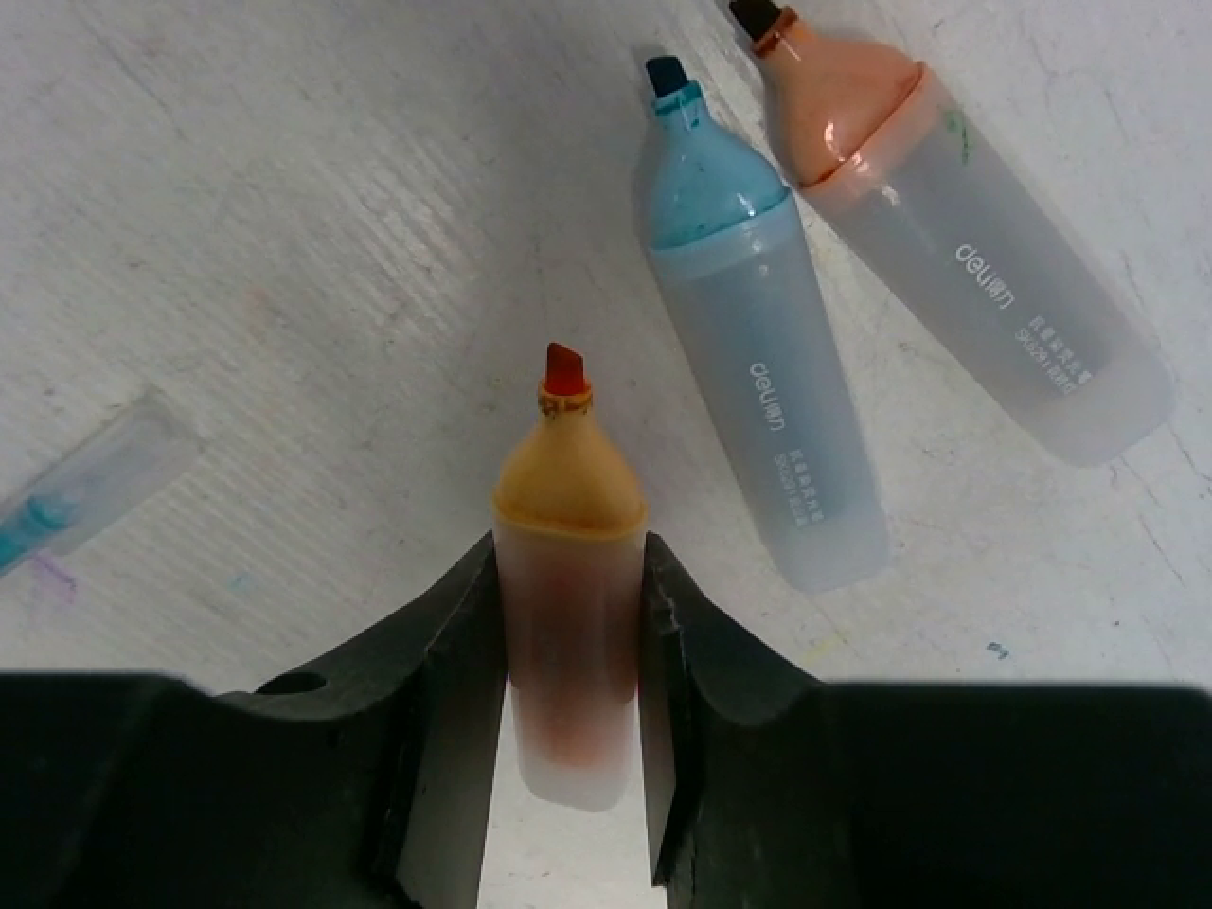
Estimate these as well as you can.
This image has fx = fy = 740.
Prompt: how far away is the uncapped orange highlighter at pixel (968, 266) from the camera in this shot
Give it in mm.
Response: 115 mm

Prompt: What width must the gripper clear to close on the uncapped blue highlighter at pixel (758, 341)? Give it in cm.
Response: 2.4 cm

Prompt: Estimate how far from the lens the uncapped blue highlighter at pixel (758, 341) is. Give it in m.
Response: 0.121 m

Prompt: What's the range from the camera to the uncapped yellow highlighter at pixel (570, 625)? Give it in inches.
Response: 5.0 in

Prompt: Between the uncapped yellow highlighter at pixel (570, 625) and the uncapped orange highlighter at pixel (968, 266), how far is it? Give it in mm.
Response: 86 mm

